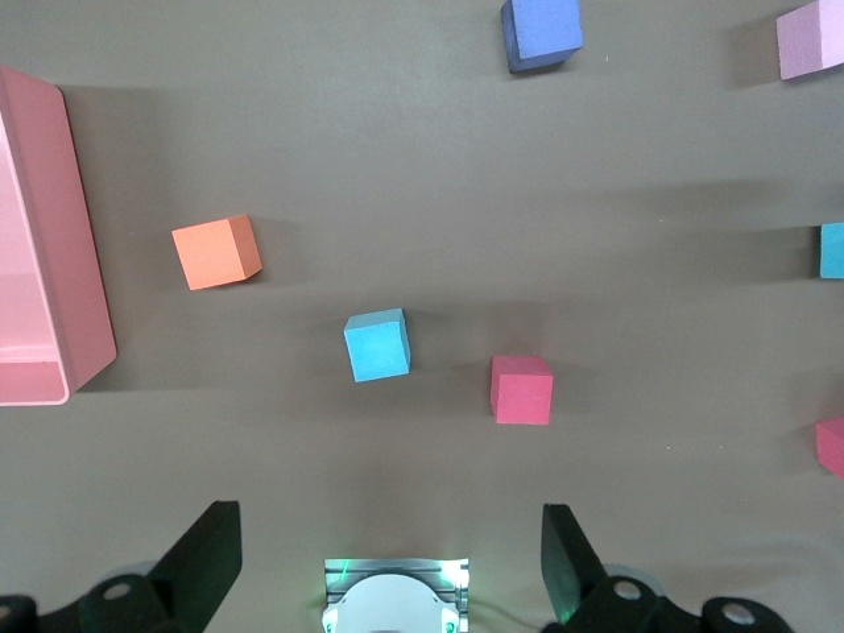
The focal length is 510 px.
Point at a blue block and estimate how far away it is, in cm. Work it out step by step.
Pixel: (376, 335)
Edge pixels: (371, 312), (383, 377)
Size in the image = √((383 − 371)² + (377 − 312)²) = 66 px
Actual size ≈ 7.3 cm
Depth = focal length × actual size / size in the image = 510 × 7.3 / 66 = 56.4 cm
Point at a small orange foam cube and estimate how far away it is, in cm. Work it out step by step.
Pixel: (218, 251)
Edge pixels: (181, 261), (254, 244)
Size in the image = √((254 − 181)² + (261 − 244)²) = 75 px
Actual size ≈ 7.5 cm
Depth = focal length × actual size / size in the image = 510 × 7.5 / 75 = 51.0 cm
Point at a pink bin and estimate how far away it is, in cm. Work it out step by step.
Pixel: (57, 336)
Edge pixels: (58, 90), (58, 402)
Size in the image = 402 − 90 = 312 px
Actual size ≈ 31.7 cm
Depth = focal length × actual size / size in the image = 510 × 31.7 / 312 = 51.8 cm
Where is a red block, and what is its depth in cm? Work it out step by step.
Pixel: (522, 379)
Edge pixels: (522, 356), (522, 423)
Size in the image = 423 − 356 = 67 px
Actual size ≈ 7.8 cm
Depth = focal length × actual size / size in the image = 510 × 7.8 / 67 = 59.4 cm
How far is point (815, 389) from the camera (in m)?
0.62
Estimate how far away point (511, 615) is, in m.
0.71
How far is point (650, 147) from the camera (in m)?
0.54
